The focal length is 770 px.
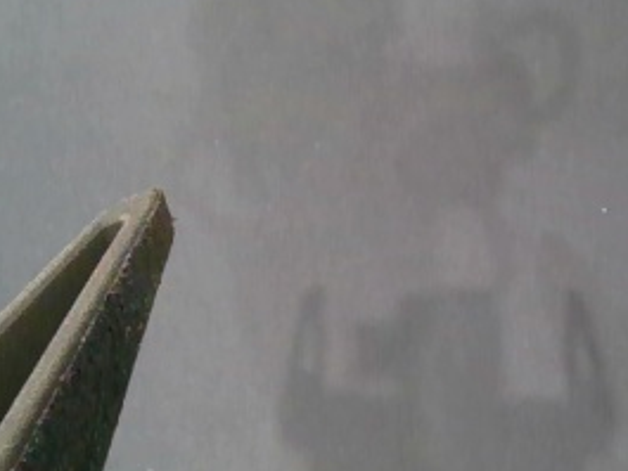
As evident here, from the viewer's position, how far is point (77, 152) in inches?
13.26

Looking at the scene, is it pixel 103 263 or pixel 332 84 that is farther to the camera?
pixel 332 84

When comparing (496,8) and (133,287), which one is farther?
(496,8)

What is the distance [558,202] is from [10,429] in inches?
10.40

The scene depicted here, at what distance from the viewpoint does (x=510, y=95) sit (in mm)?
313

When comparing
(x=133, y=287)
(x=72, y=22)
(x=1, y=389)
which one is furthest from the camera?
(x=72, y=22)

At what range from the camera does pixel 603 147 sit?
307 millimetres

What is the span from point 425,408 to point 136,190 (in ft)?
0.495

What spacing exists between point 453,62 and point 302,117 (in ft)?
0.220

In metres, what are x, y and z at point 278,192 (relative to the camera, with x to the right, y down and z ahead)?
(-0.014, -0.018, 0.325)

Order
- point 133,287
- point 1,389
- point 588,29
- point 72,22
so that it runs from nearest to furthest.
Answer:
1. point 1,389
2. point 133,287
3. point 588,29
4. point 72,22

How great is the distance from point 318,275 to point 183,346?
2.50 inches

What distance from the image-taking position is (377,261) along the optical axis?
0.318m

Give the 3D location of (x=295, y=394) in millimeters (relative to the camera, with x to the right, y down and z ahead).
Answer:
(-7, 66, 320)

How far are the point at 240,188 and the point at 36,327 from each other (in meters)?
0.232

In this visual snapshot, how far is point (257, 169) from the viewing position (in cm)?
32.7

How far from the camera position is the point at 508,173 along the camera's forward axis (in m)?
0.312

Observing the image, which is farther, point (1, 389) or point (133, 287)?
point (133, 287)

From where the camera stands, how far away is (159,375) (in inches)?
12.94

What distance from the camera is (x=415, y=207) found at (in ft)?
1.039

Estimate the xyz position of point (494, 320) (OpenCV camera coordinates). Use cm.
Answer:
(7.5, 3.5, 31.0)

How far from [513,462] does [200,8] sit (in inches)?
9.06

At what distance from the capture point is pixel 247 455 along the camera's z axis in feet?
1.057
